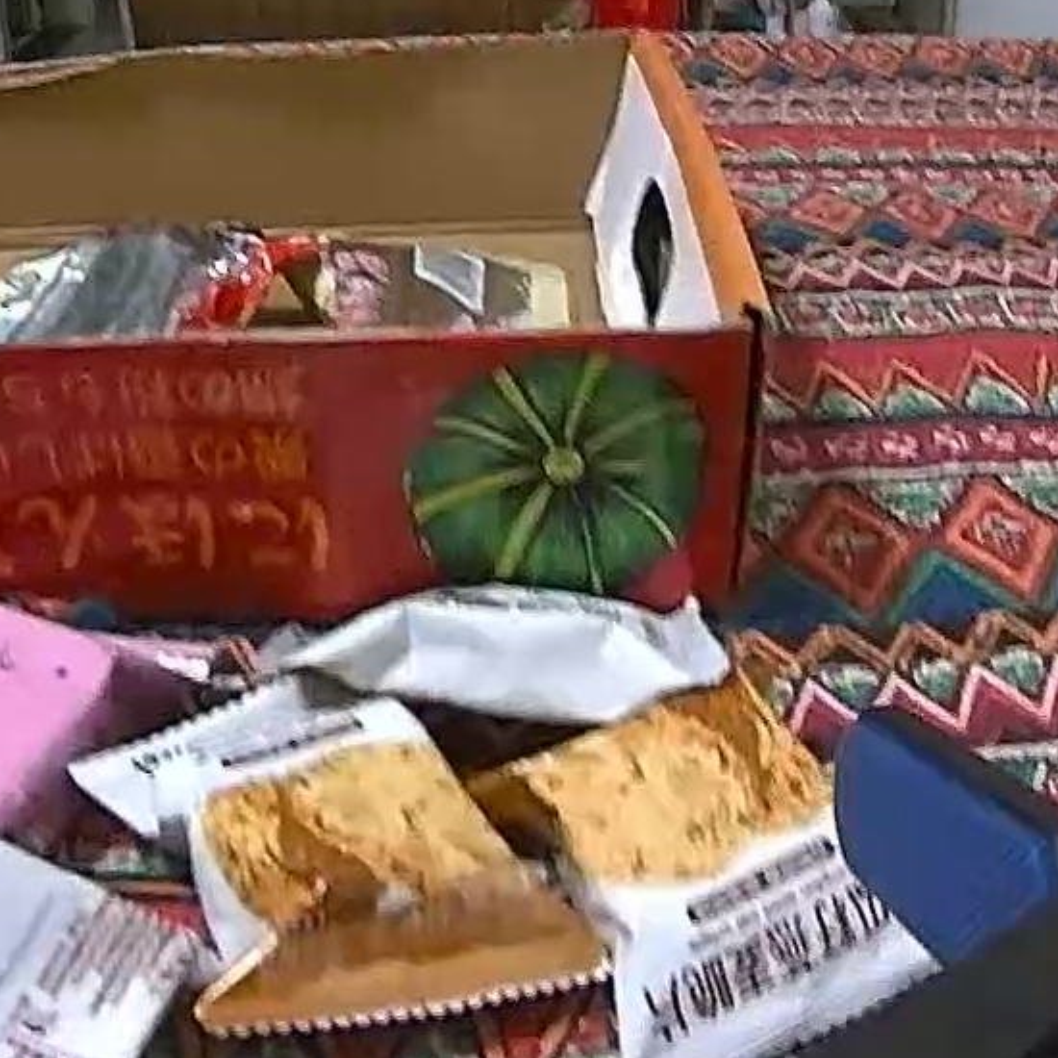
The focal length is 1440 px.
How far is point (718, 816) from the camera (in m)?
0.21
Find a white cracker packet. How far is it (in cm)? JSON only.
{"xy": [503, 653], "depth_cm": 23.9}
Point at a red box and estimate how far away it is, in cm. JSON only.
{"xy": [214, 479], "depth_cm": 28.1}
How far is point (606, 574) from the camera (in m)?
0.29
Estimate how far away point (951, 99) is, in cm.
61.6
